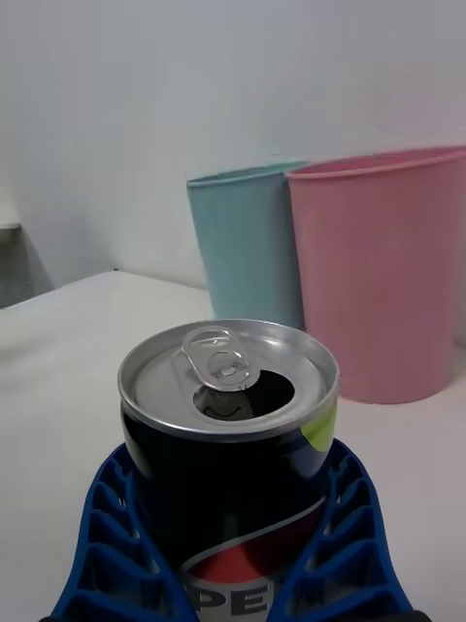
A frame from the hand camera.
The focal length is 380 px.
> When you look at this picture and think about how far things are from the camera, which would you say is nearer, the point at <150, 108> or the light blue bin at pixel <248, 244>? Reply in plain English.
Comparing how far the point at <150, 108> and the light blue bin at pixel <248, 244> are from the camera, the nearer is the light blue bin at pixel <248, 244>.
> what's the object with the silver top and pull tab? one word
Can
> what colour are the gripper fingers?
The gripper fingers are dark blue.
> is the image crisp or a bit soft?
It's a bit soft, with fine detail smoothed out.
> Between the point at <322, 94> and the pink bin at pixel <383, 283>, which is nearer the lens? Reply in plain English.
Between the point at <322, 94> and the pink bin at pixel <383, 283>, the nearer to the camera turns out to be the pink bin at pixel <383, 283>.
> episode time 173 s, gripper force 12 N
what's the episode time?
173 s
